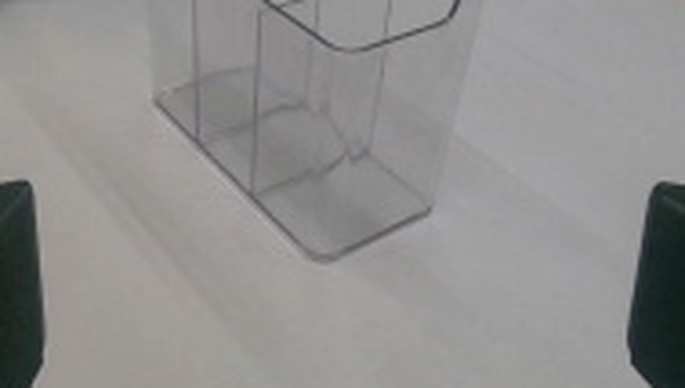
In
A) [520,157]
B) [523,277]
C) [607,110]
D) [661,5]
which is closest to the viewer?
[523,277]

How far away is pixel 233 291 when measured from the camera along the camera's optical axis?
267 mm

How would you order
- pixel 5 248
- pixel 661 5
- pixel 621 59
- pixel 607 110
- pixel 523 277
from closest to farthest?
pixel 5 248
pixel 523 277
pixel 607 110
pixel 621 59
pixel 661 5

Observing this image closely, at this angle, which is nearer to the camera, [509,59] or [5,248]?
[5,248]

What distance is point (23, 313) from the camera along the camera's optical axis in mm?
90

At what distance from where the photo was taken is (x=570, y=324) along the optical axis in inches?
10.94

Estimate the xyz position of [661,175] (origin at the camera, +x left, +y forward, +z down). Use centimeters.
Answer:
(-13.4, 35.3, -0.8)

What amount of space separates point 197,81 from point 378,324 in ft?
0.38

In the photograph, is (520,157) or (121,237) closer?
(121,237)

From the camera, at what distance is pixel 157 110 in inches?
13.57

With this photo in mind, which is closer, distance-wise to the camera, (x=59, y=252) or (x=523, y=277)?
(x=59, y=252)

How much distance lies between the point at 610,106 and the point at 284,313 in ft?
0.70

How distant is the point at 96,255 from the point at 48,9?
19.4 centimetres

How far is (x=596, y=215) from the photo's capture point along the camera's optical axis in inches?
12.82

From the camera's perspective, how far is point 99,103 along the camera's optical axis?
34.3cm

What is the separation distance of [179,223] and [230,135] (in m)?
0.04

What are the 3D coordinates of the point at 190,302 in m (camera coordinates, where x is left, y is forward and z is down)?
(0.051, 0.260, 0.036)

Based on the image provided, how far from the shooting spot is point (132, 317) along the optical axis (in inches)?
9.90

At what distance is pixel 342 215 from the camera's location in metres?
0.28

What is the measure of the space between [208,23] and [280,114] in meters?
0.05

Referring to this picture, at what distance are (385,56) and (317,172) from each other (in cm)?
4.5

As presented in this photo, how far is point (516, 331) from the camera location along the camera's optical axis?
27.1cm

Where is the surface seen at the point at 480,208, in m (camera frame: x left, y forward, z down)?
(-0.053, 0.320, 0.006)
